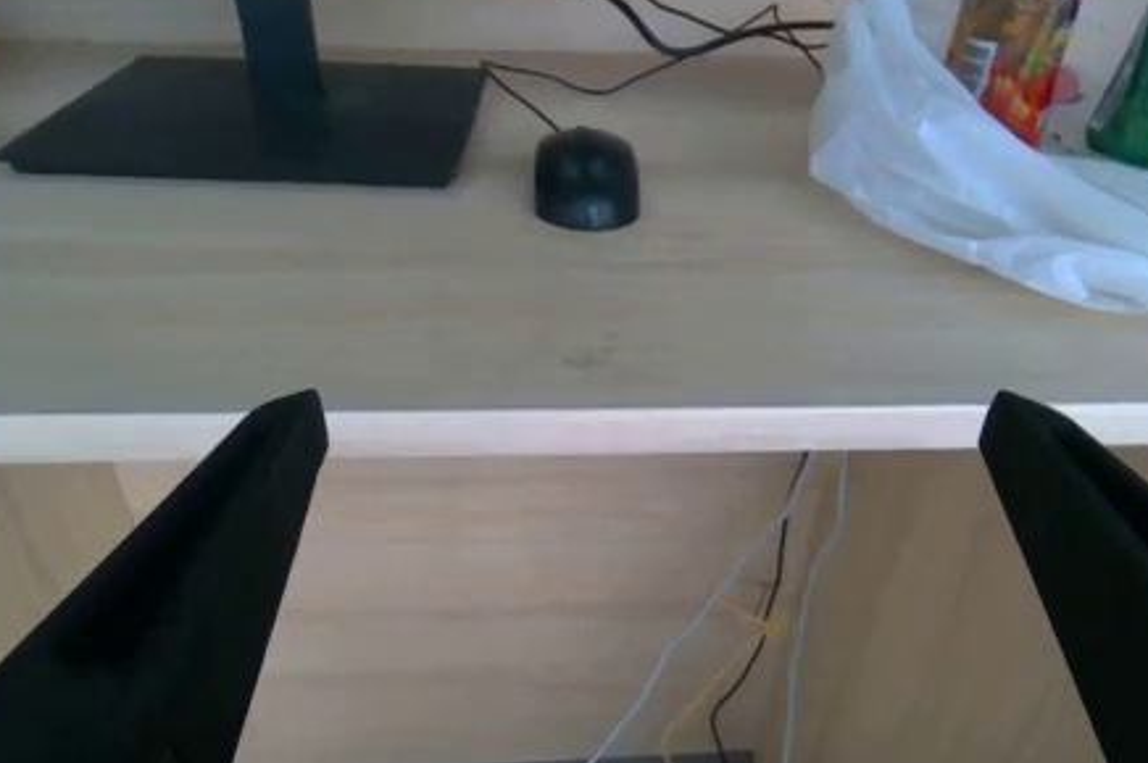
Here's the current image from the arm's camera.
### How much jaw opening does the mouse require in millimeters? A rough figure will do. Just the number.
48

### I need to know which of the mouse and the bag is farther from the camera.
mouse

